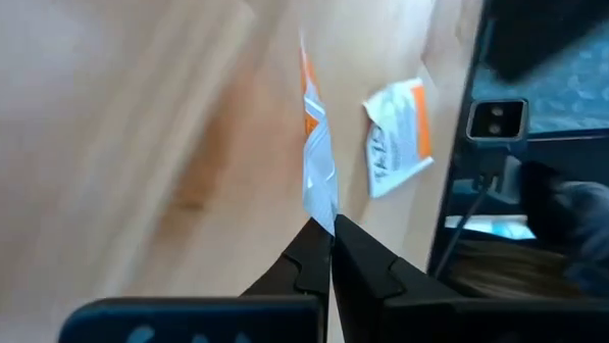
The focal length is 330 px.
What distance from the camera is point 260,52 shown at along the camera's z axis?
139 millimetres

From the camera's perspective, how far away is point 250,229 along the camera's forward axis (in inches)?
5.44

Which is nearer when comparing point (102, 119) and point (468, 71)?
point (102, 119)

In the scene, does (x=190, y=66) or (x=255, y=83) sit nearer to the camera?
(x=190, y=66)

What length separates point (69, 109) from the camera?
91mm

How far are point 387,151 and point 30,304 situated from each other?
0.18 meters

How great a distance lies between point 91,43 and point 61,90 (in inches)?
0.63

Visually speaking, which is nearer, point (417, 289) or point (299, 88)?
point (417, 289)

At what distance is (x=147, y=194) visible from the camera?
10.7cm

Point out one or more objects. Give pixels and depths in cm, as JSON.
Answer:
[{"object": "orange-and-white tea sachet", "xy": [317, 162], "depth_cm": 9.1}]

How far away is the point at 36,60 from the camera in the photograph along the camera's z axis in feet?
0.28

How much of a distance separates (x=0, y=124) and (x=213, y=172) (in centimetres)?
6.1

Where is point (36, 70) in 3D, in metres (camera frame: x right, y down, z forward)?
(-0.070, -0.026, 0.085)

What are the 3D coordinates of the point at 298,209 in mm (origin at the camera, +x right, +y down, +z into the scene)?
(-3, 18, 159)

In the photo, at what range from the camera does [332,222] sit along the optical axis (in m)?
0.10

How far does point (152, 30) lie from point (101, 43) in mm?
17

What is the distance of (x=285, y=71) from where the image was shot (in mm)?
149

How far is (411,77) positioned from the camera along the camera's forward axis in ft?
0.79
